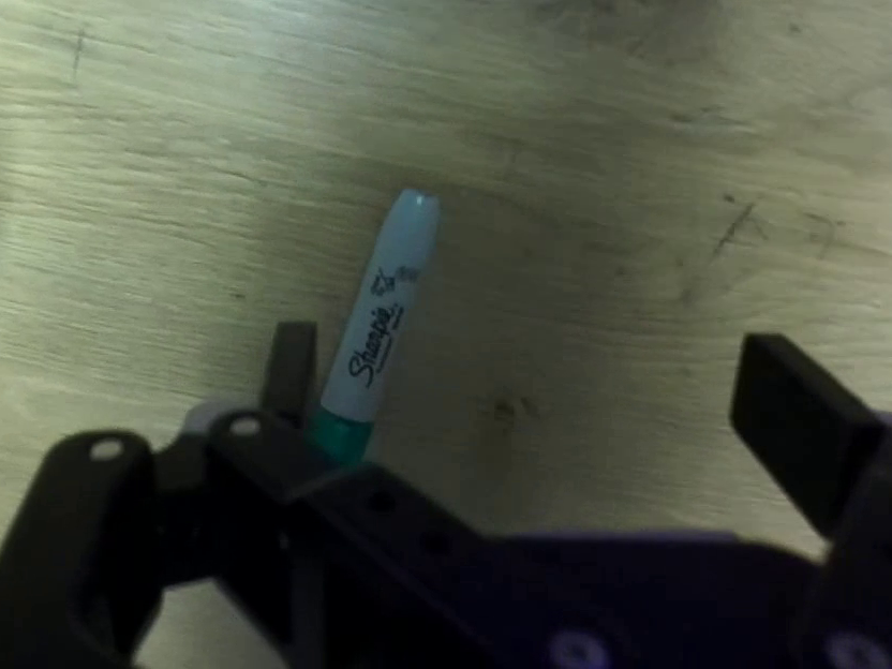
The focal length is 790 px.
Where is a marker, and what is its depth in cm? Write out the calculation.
Location: (344, 418)
Edge pixels: (350, 317), (400, 334)
Apparent span = √((400 − 350)² + (334 − 317)²) = 53 px
Physical span ≈ 1.9 cm
Distance = focal length × physical span ÷ apparent span = 790 × 1.9 ÷ 53 = 28.3 cm
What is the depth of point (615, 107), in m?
0.275
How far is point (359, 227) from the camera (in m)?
0.283
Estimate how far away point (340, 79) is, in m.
0.270
